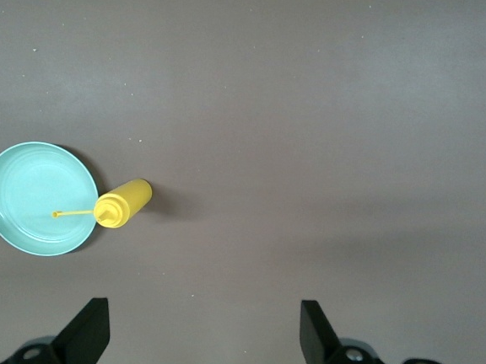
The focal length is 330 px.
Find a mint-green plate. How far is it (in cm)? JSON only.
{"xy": [35, 179], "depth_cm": 56.3}
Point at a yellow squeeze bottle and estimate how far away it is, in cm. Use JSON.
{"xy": [116, 206], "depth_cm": 42.2}
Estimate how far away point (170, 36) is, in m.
0.524
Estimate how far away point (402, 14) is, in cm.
51.4
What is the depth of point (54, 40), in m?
0.528
